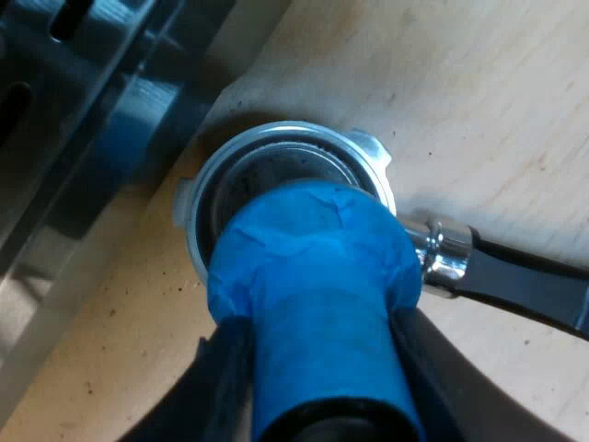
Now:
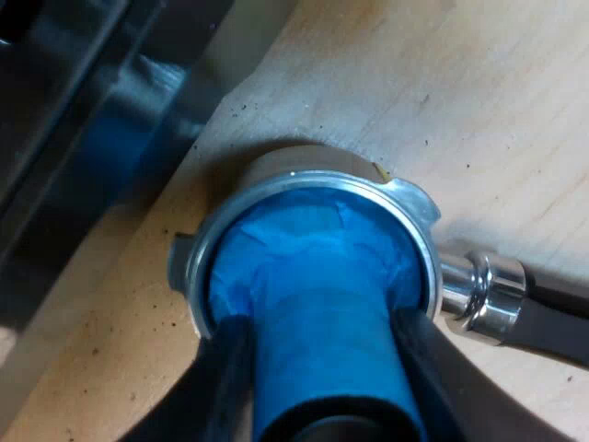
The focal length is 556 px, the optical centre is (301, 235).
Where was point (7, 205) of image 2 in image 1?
[56, 164]
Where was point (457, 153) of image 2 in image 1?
[421, 143]
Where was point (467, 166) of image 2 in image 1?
[430, 153]
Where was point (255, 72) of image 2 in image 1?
[249, 74]
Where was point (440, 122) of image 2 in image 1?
[405, 117]
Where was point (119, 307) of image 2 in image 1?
[133, 273]
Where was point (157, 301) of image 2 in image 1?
[166, 269]
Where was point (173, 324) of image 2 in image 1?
[180, 289]
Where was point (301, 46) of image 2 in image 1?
[287, 53]
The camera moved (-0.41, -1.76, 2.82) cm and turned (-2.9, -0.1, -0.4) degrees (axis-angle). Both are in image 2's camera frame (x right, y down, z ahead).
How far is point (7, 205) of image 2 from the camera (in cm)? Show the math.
Match in image 1: (56, 164)
Lens distortion: small
Without the rotation = (56, 164) rotated by (2.9, 0.1, 0.4) degrees = (56, 134)
Parallax in y = 134 − 205 = -71 px
Pixels from centre = 134 − 235 = -101 px
Depth = (focal length × move down − pixels from centre × move ahead) / parallax = (556 × (-1.76) − (-101) × 2.82) / (-71) = (-978.56 − (-284.82)) / (-71) = -693.74 / (-71) = 9.8 cm
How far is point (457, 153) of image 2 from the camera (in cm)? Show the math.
Match in image 1: (421, 143)
Lens distortion: small
Without the rotation = (421, 143) rotated by (2.9, 0.1, 0.4) degrees = (424, 115)
Parallax in y = 115 − 153 = -38 px
Pixels from centre = 115 − 235 = -120 px
Depth = (focal length × move down − pixels from centre × move ahead) / parallax = (556 × (-1.76) − (-120) × 2.82) / (-38) = (-978.56 − (-338.4)) / (-38) = -640.16 / (-38) = 16.8 cm
